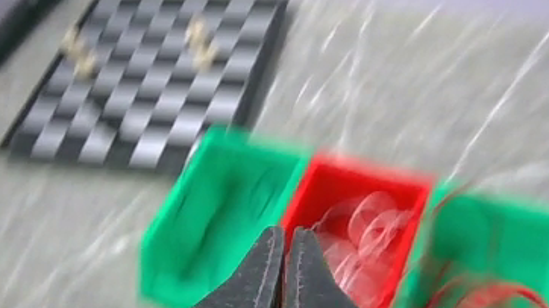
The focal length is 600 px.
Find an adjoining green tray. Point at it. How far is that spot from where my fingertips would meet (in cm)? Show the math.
Where the fingertips would meet: pixel (288, 241), depth ≈ 14.9 cm
Adjoining green tray: pixel (232, 191), depth ≈ 65.7 cm
Ahead = object depth - fingertip depth = 65.7 - 14.9 = 50.8 cm
Right of the fingertips ≈ -8.0 cm
Down from the fingertips ≈ 0.9 cm
Straight-line distance = √(ahead² + right² + down²) = √(50.8² + (-8.0)² + 0.9²) = 51.4 cm
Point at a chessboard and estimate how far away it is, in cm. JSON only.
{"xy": [132, 113], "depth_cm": 73.0}
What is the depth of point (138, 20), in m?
0.83
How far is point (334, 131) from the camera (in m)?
0.69
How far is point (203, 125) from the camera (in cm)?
69.9
